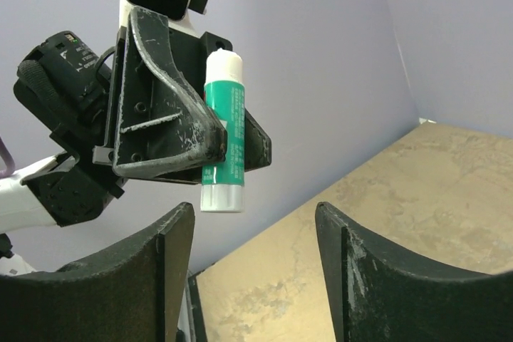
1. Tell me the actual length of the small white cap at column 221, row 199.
around 0.7 inches
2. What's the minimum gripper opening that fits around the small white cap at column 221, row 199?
around 0.5 inches
